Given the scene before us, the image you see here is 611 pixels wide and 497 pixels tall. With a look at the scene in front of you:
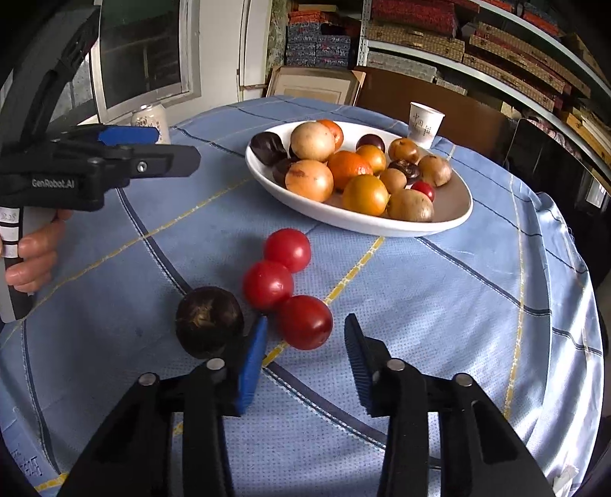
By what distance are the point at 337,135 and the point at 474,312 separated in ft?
0.789

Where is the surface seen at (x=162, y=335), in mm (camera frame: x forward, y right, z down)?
(123, -92, 47)

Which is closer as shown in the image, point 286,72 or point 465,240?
point 465,240

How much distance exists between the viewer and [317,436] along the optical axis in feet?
0.315

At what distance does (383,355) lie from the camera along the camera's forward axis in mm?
81

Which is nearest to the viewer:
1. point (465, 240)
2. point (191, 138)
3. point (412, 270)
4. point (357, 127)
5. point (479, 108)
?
point (412, 270)

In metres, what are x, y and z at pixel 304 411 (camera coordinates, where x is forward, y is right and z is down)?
(0.105, -0.002, 0.079)

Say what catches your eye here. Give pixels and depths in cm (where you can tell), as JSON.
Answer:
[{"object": "white bowl", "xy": [455, 214]}, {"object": "drink can", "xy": [151, 119], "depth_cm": 25.8}, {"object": "paper cup", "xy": [425, 124], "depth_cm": 35.3}, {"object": "dark fruit", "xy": [209, 321], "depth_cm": 11.3}]

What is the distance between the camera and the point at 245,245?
0.180 m

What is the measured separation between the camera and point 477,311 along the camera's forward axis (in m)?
0.150

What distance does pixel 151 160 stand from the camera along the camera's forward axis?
8.9 cm

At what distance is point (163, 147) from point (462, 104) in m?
1.295

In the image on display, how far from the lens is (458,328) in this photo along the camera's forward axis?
0.462 ft

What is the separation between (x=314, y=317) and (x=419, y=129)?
434 mm

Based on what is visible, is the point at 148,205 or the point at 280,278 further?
the point at 148,205

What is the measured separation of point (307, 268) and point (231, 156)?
0.721ft

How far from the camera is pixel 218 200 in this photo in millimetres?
219

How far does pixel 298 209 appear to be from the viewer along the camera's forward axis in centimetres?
17.8
